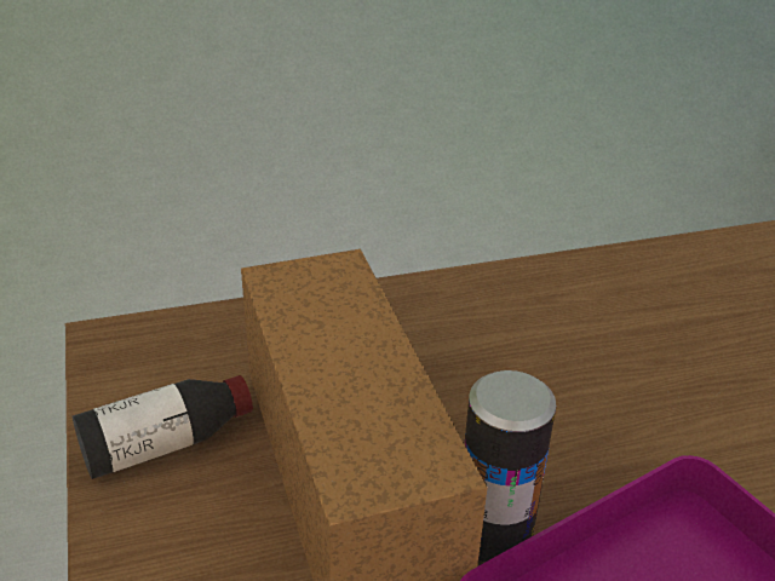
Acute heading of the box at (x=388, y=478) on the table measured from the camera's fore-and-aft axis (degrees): 19
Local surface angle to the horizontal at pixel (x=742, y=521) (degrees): 90
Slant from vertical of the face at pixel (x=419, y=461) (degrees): 90
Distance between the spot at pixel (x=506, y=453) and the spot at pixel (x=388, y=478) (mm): 74
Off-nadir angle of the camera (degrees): 53
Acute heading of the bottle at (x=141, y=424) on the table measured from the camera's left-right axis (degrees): 28
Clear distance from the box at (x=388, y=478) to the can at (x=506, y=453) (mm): 7
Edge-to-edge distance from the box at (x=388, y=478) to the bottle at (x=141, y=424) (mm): 9
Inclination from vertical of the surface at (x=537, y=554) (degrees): 0
